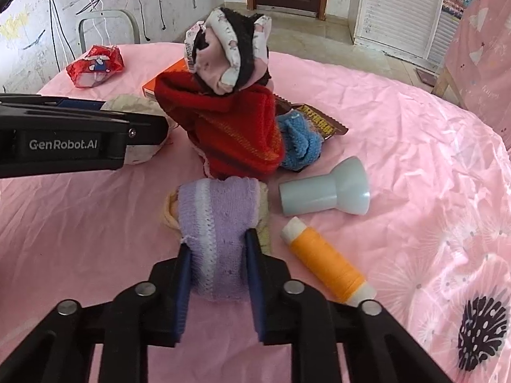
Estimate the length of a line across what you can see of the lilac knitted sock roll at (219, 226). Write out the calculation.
Physical size ≈ 5.3 cm
Edge pixels: (218, 180), (221, 300)
Size in the image = √((221 - 218)² + (300 - 180)²) = 120 px
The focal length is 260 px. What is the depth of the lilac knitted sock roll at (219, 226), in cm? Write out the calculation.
Distance = focal length × physical size / size in the image = 260 × 5.3 / 120 = 11.5 cm
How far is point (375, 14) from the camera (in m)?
1.595
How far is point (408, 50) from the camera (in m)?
1.680
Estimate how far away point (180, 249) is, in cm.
10.0
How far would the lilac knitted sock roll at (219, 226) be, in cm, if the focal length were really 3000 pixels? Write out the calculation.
Distance = focal length × physical size / size in the image = 3000 × 5.3 / 120 = 132.5 cm
